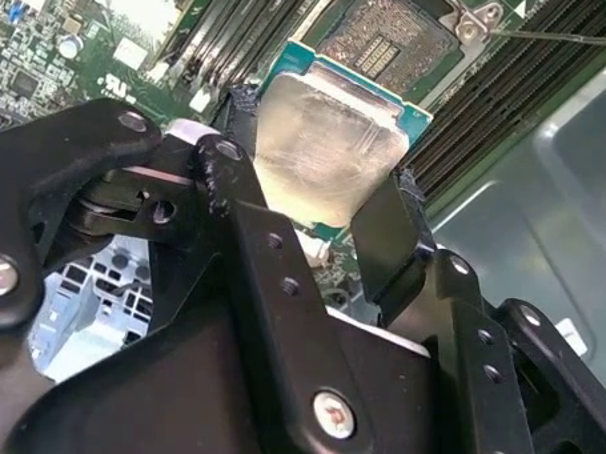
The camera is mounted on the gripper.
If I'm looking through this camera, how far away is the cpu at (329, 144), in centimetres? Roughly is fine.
14 cm
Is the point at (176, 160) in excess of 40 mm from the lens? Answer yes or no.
Yes
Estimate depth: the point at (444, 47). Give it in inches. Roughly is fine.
9 in
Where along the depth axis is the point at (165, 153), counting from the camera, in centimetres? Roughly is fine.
11 cm
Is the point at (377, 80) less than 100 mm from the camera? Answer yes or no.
No
